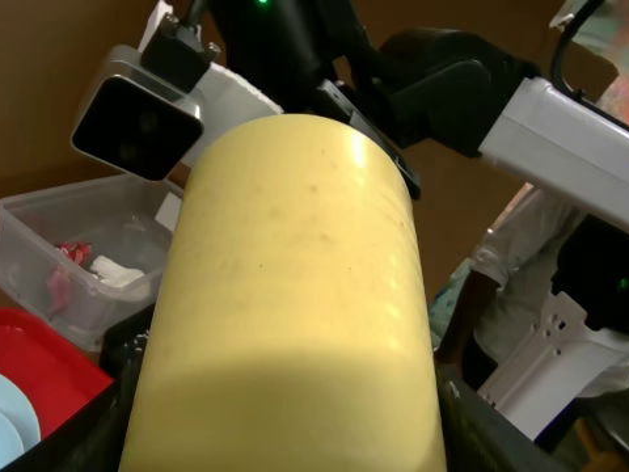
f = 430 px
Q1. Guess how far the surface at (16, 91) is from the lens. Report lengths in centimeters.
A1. 59.2 centimeters.

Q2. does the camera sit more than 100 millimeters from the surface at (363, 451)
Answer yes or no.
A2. no

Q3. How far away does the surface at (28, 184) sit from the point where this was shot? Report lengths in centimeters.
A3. Looks like 67.7 centimeters.

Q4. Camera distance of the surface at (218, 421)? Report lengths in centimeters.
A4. It's 6.3 centimeters away.

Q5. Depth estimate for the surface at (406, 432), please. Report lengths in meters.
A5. Looks like 0.069 meters.

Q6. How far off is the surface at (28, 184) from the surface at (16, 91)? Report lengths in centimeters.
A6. I get 15.7 centimeters.

